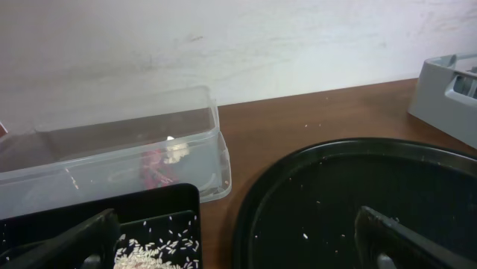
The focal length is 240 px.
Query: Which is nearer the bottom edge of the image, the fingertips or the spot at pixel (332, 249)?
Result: the spot at pixel (332, 249)
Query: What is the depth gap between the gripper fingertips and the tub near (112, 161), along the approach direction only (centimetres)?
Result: approx. 17cm
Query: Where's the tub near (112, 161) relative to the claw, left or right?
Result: left
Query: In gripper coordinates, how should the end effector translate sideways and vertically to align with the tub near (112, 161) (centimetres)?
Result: left by 15cm and down by 8cm
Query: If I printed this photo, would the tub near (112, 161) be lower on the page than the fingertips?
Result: no
